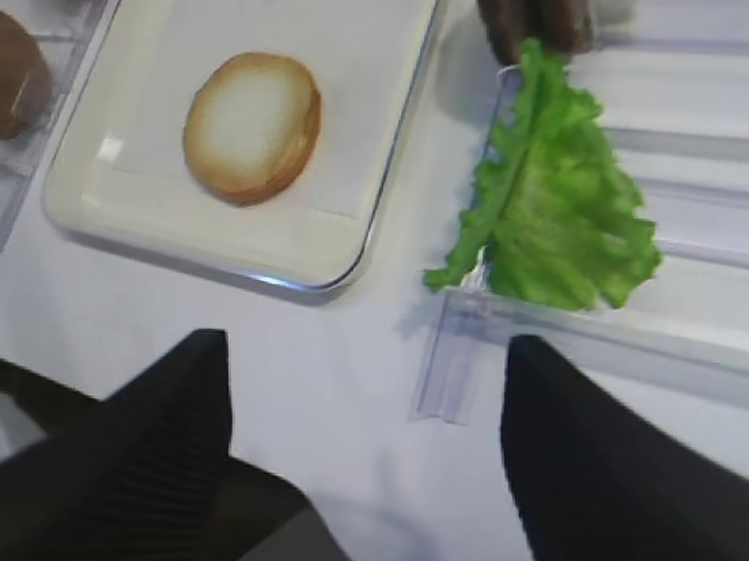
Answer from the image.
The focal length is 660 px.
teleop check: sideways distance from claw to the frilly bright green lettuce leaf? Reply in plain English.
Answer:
The arm's lateral step to align the jaws with the frilly bright green lettuce leaf is 7.1 cm right.
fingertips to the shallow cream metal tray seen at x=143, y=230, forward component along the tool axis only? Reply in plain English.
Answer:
The approach depth from the fingertips to the shallow cream metal tray is about 30.1 cm.
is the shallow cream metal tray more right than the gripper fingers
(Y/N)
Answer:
N
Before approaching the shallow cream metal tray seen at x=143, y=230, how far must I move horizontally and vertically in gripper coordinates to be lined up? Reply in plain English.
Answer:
To center the shallow cream metal tray seen at x=143, y=230 on the tool axis, the gripper moves 15.0 cm left and 9.3 cm down.
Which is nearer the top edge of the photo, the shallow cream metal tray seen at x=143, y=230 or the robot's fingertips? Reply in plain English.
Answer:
The shallow cream metal tray seen at x=143, y=230 is nearer the top of the photo than the robot's fingertips.
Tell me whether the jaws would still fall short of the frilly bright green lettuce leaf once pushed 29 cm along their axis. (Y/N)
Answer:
N
